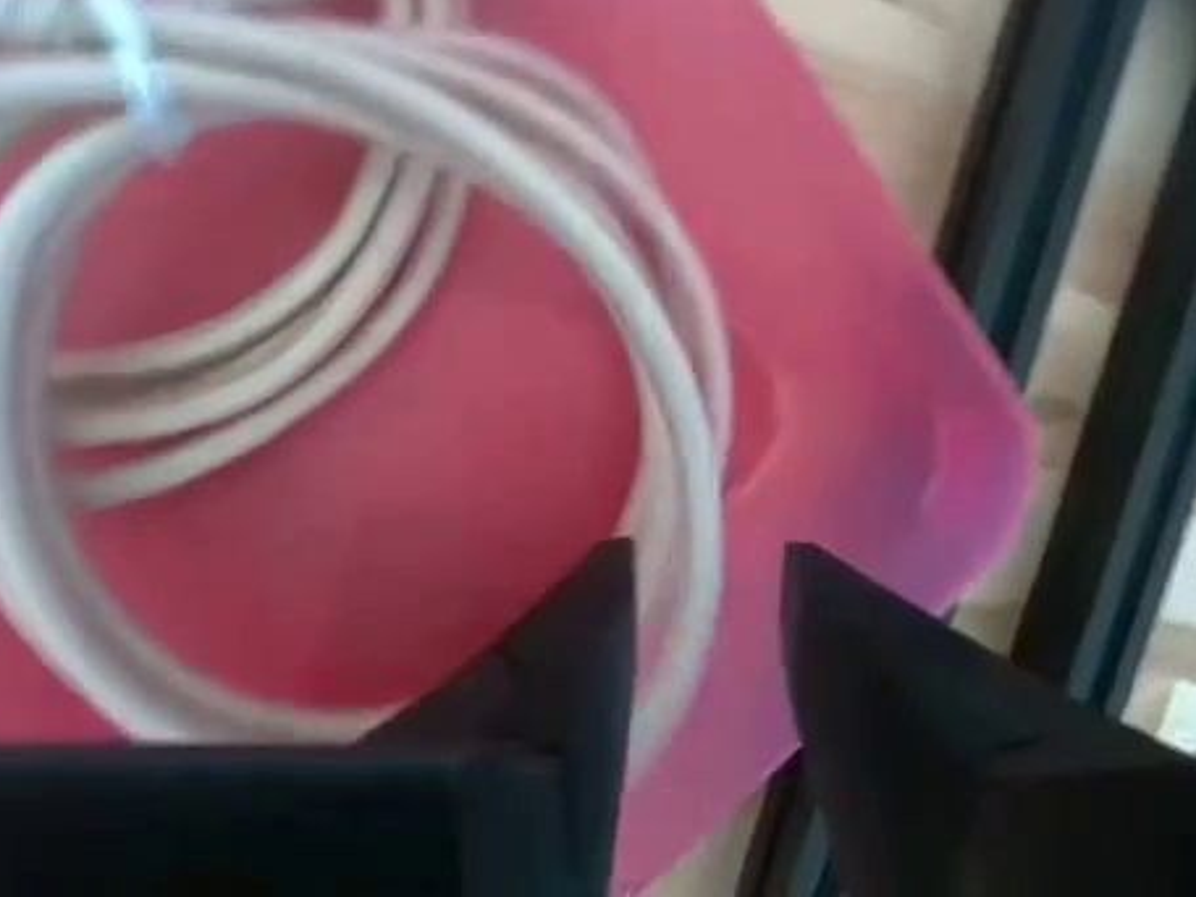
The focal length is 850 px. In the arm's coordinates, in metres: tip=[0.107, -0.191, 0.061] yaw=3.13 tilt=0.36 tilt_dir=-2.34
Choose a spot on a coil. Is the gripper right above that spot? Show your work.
Coil: pixel (292, 245)
Going straight down, the gripper lands at: (601, 485)
Gap right in the picture: about -0.058 m
Gap up in the picture: about 0.046 m
Picture right, in the arm's axes = (cos(yaw), sin(yaw)) = (cos(3.13), sin(3.13)) = (-1.000, 0.012)
Picture up, in the arm's axes = (-sin(yaw), cos(yaw)) = (-0.012, -1.000)
Move = gap right * picture right + gap up * picture up = -0.058 * (-1.000, 0.012) + 0.046 * (-0.012, -1.000) = (0.057, -0.047) m
Goal = tip + move = (0.107, -0.191) + (0.057, -0.047) = (0.164, -0.238) m
Distance to move = sqrt(0.057^2 + (-0.047)^2) = 0.074 m
Lined up (within 0.02 m)? 0.074 >= 0.02, so no
